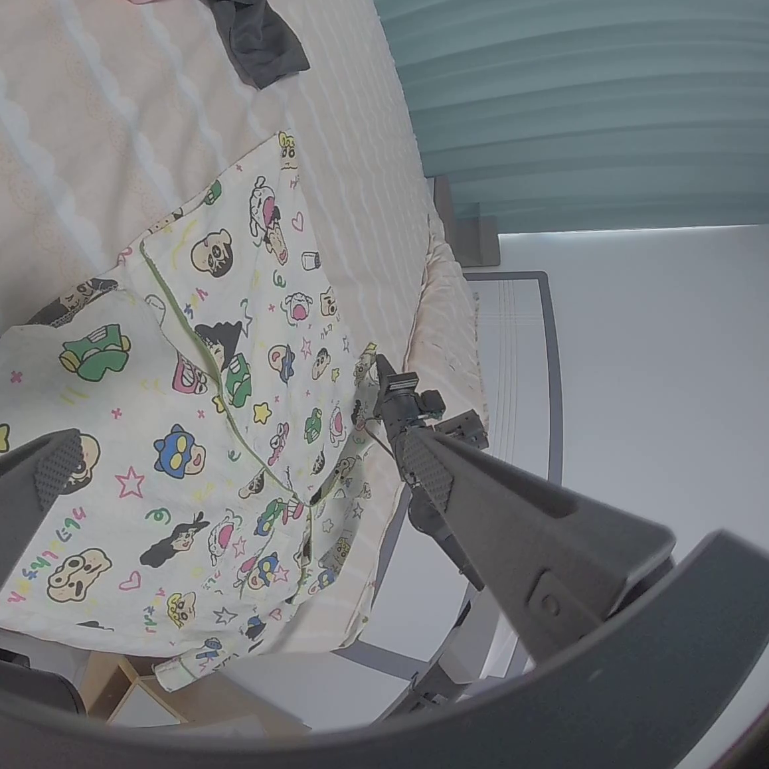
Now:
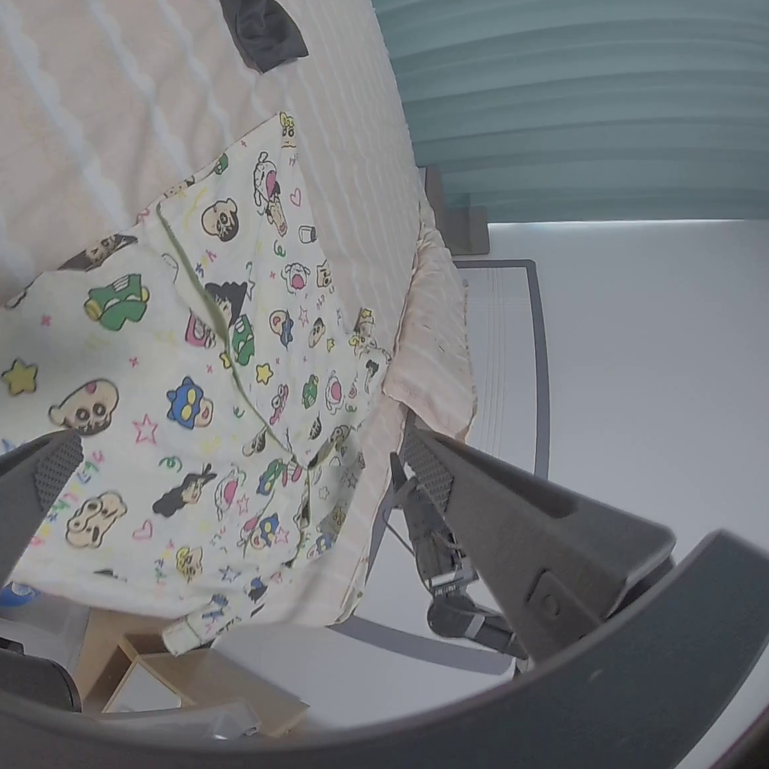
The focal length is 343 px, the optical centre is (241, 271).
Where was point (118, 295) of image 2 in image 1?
[96, 346]
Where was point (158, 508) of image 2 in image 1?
[146, 559]
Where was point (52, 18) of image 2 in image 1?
[21, 40]
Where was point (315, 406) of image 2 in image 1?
[319, 440]
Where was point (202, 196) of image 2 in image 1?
[192, 230]
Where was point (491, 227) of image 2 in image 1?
[501, 238]
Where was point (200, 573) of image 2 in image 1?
[193, 617]
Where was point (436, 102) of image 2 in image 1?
[444, 111]
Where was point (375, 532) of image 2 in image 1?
[382, 556]
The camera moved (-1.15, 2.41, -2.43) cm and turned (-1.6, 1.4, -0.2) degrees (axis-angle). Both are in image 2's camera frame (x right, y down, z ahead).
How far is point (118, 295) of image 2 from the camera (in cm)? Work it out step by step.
Match in image 1: (96, 346)
Lens distortion: too large to triangulate
Estimated depth: about 22.5 cm
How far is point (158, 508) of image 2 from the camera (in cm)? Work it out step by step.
Match in image 1: (146, 559)
Lens distortion: too large to triangulate
Estimated depth: about 24.3 cm
